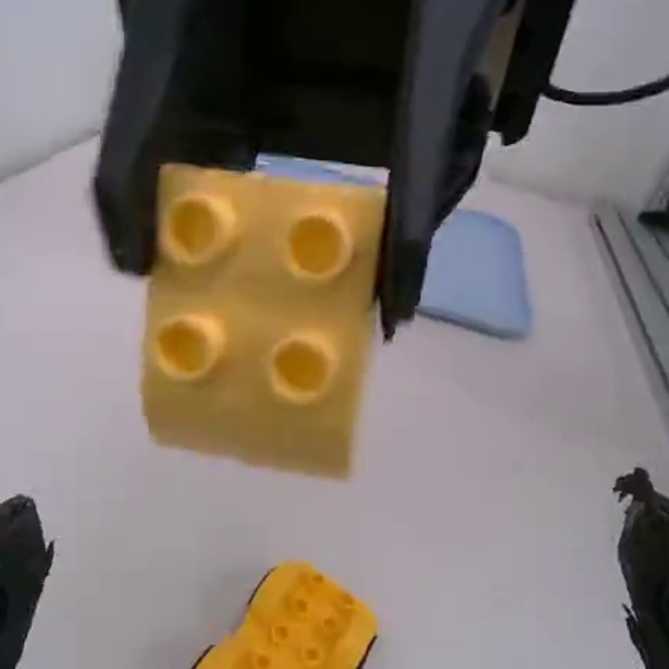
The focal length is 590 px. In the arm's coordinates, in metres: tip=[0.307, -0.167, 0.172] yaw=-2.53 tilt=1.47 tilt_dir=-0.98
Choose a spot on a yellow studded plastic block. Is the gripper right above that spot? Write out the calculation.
Yellow studded plastic block: at (259, 339)
Going straight down, the gripper lands at: (333, 525)
Offset right in the picture ≈ -0.015 m
Offset up in the picture ≈ 0.001 m
Picture right, in the arm's axes = (cos(yaw), sin(yaw)) = (cos(-2.53), sin(-2.53)) = (-0.819, -0.574)
Picture up, in the arm's axes = (-sin(yaw), cos(yaw)) = (0.574, -0.819)
Move = offset right × picture right + offset up × picture up = -0.015 × (-0.819, -0.574) + 0.001 × (0.574, -0.819) = (0.013, 0.008) m
Goal = tip + move = (0.307, -0.167) + (0.013, 0.008) = (0.320, -0.159) m
Length of the move = √(0.013² + 0.008²) = 0.015 m
Lined up (within 0.02 m)? 0.015 < 0.02, so yes
